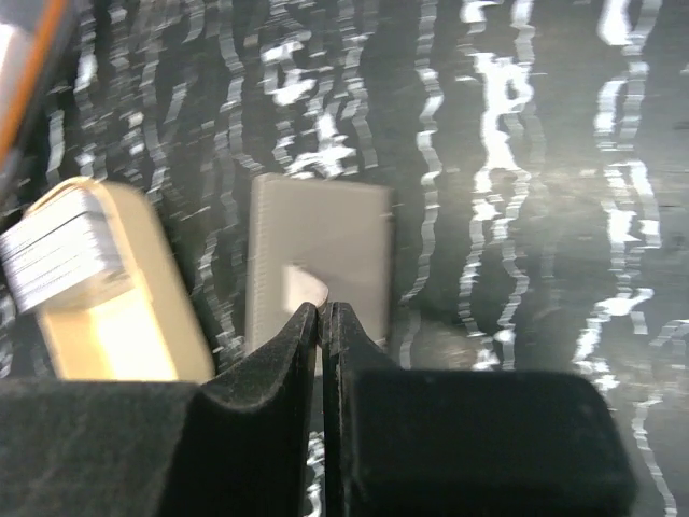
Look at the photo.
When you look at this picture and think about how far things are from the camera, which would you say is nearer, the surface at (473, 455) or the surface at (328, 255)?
the surface at (473, 455)
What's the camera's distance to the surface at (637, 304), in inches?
8.1 in
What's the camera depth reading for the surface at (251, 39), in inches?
11.1 in
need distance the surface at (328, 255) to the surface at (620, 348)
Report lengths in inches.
6.1 in
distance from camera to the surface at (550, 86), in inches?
8.5 in
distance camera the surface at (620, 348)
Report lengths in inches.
8.3 in
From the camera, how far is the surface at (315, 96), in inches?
10.5 in
